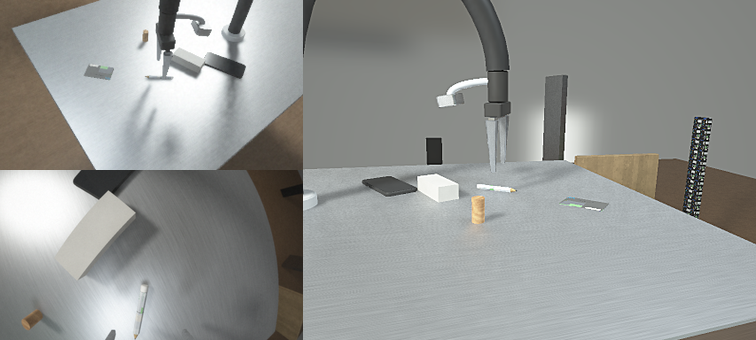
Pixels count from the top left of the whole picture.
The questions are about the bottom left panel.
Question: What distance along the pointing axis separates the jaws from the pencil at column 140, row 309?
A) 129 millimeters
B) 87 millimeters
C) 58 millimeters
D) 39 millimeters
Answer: D)

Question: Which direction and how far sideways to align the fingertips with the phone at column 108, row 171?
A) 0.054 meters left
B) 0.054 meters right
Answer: A)

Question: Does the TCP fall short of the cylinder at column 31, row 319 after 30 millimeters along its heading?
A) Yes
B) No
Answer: B)

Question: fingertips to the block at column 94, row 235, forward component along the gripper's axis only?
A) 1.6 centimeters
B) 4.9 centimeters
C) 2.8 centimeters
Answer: A)

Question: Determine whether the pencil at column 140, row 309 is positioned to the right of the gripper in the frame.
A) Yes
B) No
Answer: B)

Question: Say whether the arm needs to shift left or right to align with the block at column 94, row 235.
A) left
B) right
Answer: A)

